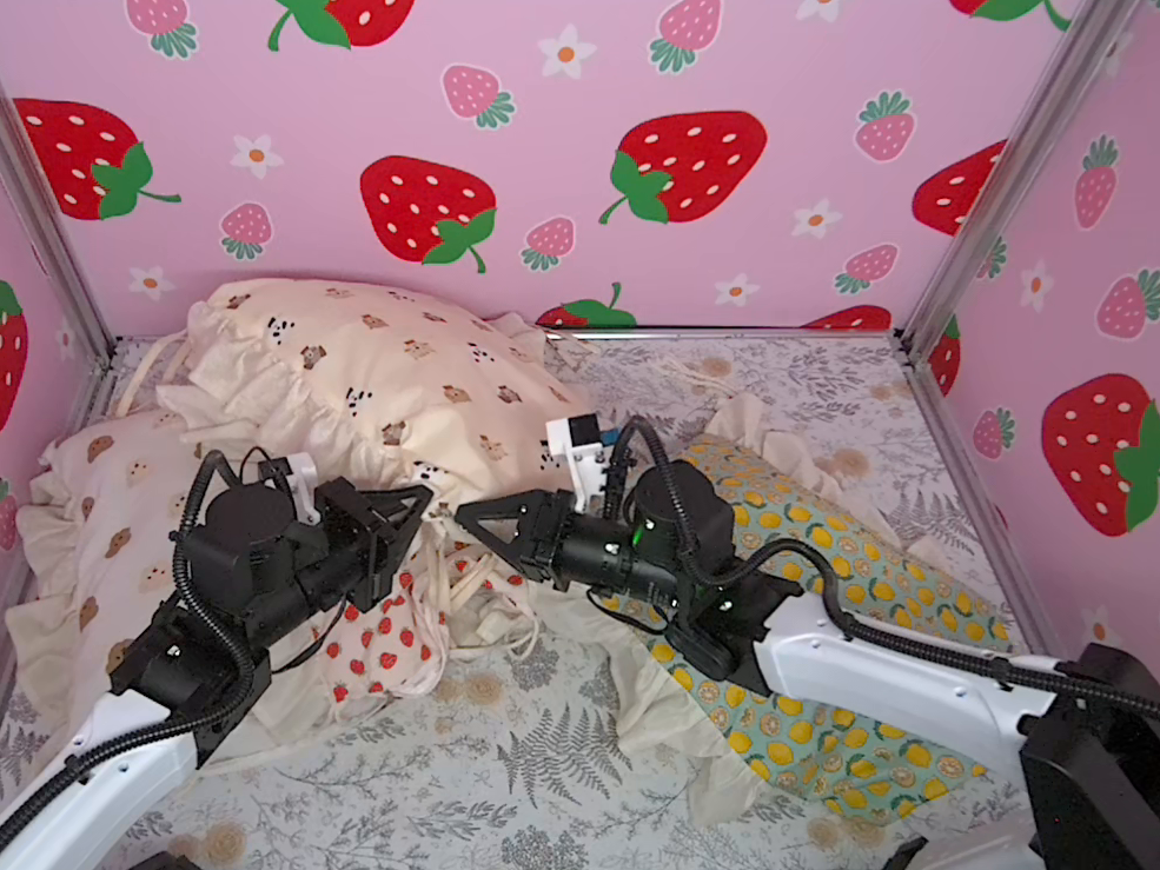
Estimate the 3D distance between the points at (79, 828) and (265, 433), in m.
0.489
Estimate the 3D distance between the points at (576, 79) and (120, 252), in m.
0.630
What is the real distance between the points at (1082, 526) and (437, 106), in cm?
86.2
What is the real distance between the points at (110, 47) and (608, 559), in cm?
77.3
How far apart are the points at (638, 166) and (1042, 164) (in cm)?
47.3
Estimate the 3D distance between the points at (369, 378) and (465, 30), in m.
0.410
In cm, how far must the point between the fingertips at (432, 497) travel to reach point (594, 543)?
14.6
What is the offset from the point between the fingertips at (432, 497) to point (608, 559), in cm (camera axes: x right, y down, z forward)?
14.1, 4.4, -6.1
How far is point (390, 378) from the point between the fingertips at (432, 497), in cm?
16.9
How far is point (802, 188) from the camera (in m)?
1.101
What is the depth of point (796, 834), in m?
0.824
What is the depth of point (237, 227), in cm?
114.0
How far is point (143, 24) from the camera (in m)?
0.928
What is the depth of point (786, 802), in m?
0.841
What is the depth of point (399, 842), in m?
0.822
